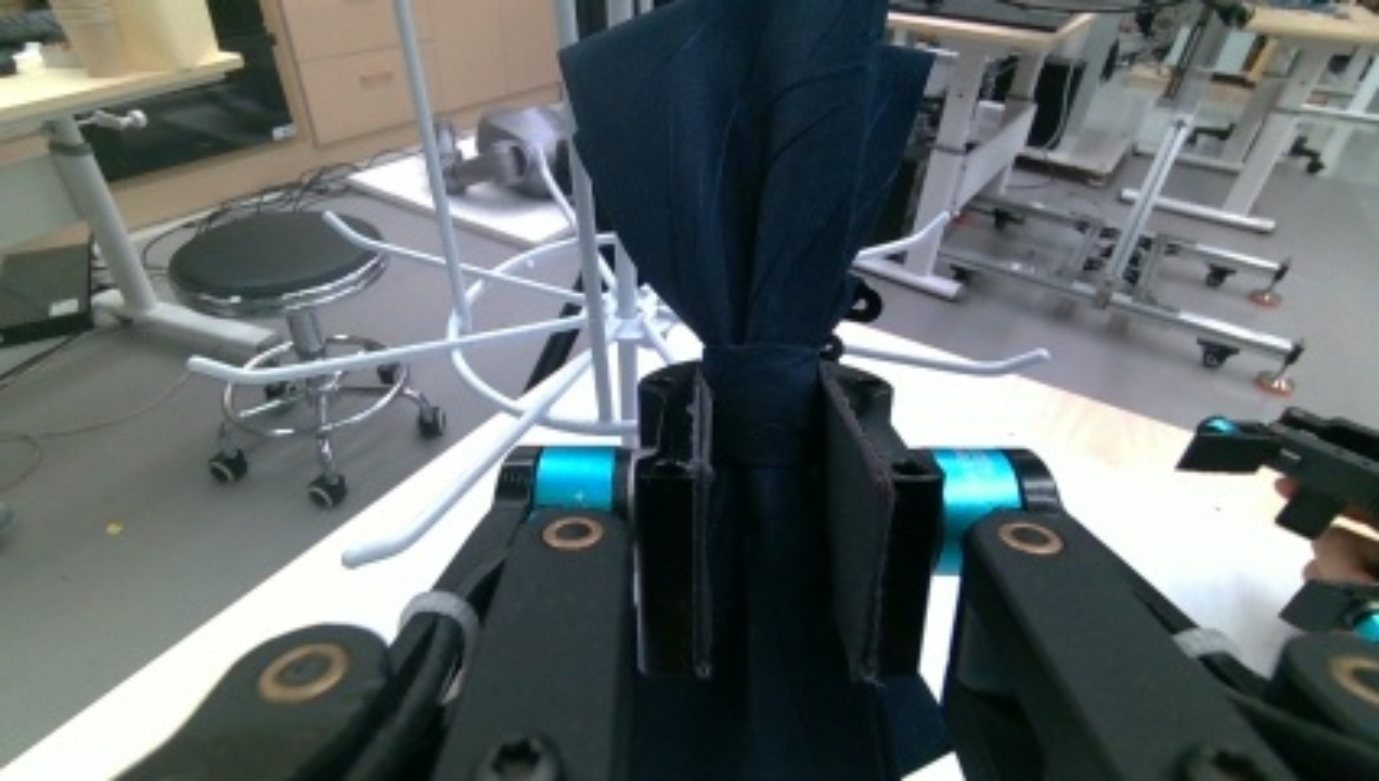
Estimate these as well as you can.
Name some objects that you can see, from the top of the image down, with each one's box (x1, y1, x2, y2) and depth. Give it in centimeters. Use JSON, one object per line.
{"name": "wooden drawer cabinet", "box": [283, 0, 436, 143], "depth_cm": 246.4}
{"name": "white desk", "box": [1155, 7, 1379, 234], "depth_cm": 253.9}
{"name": "white desk", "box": [855, 13, 1093, 299], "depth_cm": 186.9}
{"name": "white desk", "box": [0, 52, 270, 351], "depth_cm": 142.0}
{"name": "white desk", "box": [348, 140, 572, 251], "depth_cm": 223.0}
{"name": "black round stool", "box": [169, 212, 446, 508], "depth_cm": 109.4}
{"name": "white desk", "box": [0, 361, 1311, 781], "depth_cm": 41.6}

